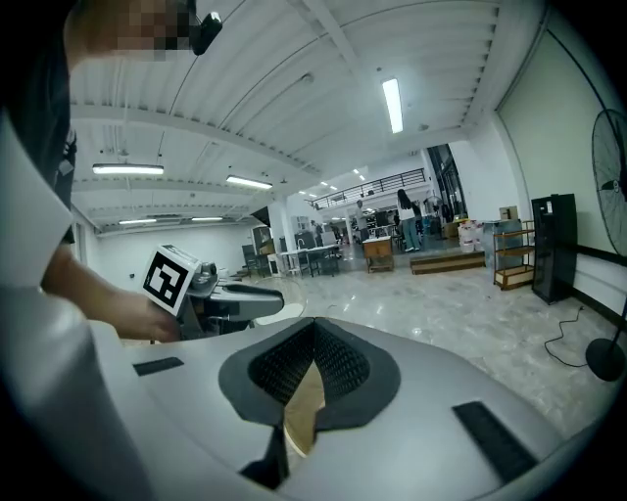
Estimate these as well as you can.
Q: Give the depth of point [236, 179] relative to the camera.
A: 276.6 cm.
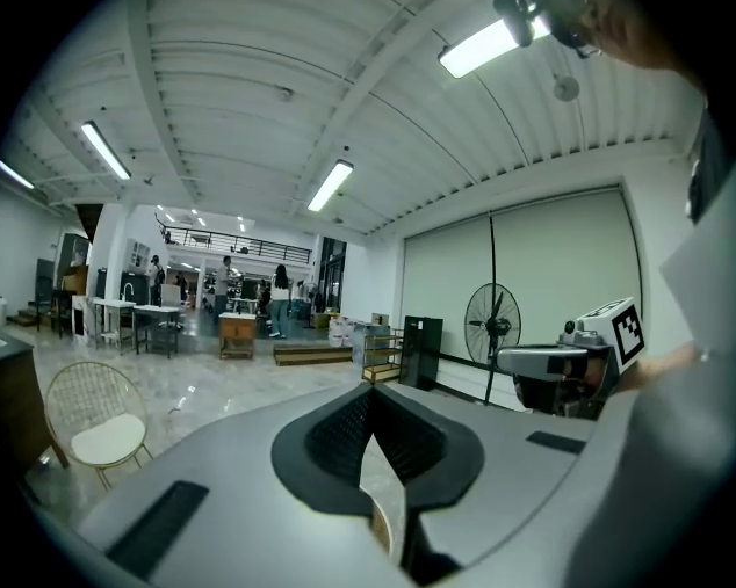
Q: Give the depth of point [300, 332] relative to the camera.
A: 450.7 cm.
